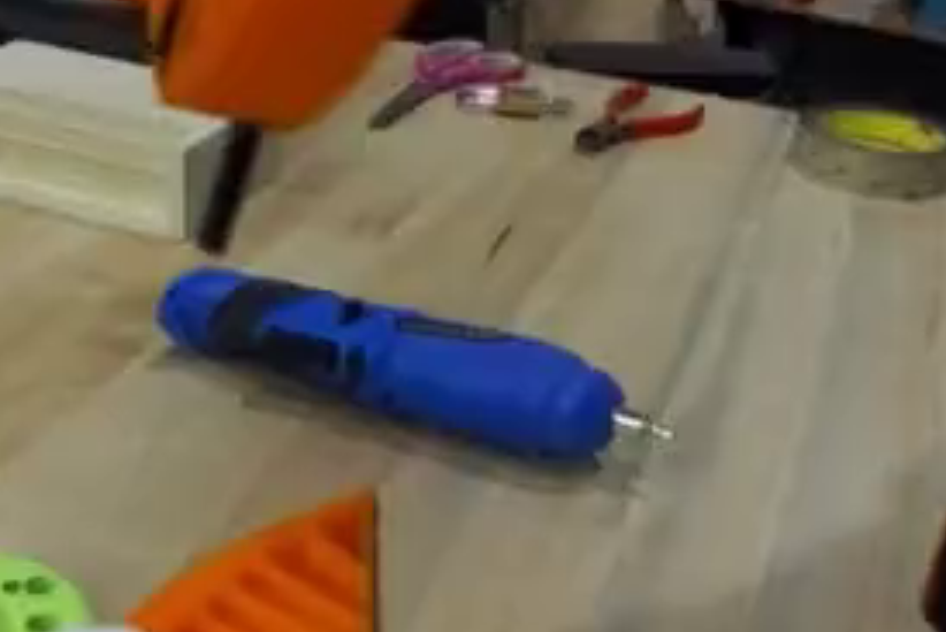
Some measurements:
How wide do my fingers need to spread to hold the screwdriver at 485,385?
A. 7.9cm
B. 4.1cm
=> B. 4.1cm
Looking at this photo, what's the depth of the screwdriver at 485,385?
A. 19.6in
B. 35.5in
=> A. 19.6in
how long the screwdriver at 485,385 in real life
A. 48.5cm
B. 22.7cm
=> B. 22.7cm
